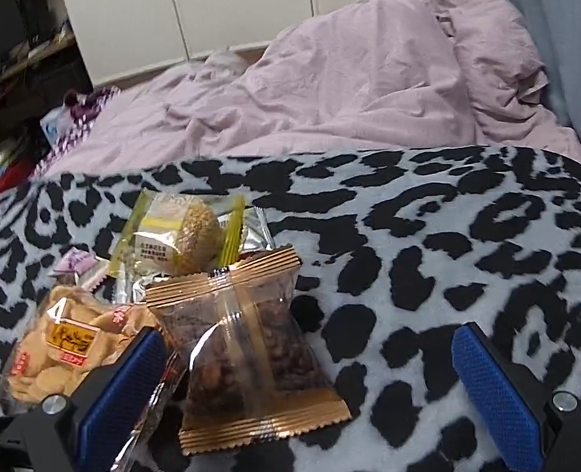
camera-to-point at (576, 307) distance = 13.2 cm
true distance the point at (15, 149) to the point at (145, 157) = 145.9 cm
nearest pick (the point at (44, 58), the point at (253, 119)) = the point at (253, 119)
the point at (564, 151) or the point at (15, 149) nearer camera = the point at (564, 151)
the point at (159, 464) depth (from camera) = 11.8 cm
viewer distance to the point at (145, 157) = 56.4 cm
